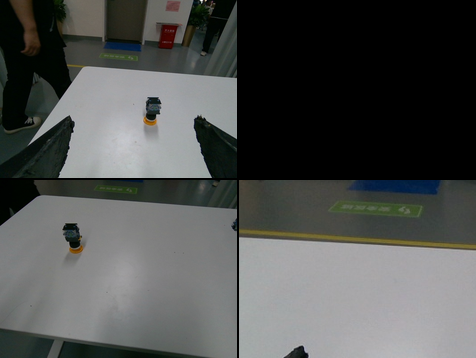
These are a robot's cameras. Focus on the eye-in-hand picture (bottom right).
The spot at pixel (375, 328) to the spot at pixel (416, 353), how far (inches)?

About 2.9in, straight-line.

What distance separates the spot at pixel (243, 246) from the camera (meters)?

Roughly 0.734m.

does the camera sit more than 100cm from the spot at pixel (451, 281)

no

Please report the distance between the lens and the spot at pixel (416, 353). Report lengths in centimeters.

It's roughly 42.9cm from the lens.

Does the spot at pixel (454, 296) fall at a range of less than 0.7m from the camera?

yes

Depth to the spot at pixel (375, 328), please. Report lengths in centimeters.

Depth: 47.9cm.

